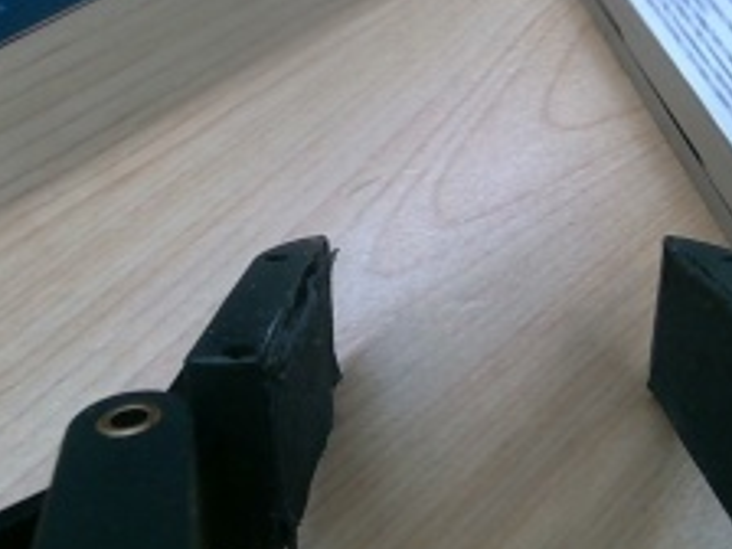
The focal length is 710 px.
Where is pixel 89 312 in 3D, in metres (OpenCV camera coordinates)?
(-0.046, 0.006, 0.122)

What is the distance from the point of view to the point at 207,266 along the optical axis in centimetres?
12.4

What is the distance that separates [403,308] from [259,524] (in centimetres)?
5.1

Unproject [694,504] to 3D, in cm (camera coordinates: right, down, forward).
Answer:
(4.7, 3.3, 9.9)

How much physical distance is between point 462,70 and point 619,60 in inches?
1.25

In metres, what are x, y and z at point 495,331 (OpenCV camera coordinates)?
(0.021, 0.009, 0.114)

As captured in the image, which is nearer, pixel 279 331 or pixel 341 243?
pixel 279 331

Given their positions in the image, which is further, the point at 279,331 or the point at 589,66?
the point at 589,66

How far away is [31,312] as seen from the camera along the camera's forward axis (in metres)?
0.123

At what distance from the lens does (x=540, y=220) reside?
0.123m

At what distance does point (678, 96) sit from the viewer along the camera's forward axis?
0.408 feet

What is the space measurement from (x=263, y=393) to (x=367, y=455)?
41 mm

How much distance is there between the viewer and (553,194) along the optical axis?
4.92 inches

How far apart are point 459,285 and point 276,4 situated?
0.078 metres

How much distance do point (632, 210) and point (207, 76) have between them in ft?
0.285

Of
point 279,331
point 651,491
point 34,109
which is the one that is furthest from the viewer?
point 34,109

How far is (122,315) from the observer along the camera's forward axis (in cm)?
12.1

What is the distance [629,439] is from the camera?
104 millimetres

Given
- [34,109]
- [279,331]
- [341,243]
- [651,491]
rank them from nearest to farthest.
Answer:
[279,331], [651,491], [341,243], [34,109]

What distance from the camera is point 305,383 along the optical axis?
0.081 m

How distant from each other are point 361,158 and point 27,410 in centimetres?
6.9

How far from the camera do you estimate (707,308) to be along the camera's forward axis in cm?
7.8

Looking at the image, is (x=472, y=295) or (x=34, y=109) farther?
(x=34, y=109)
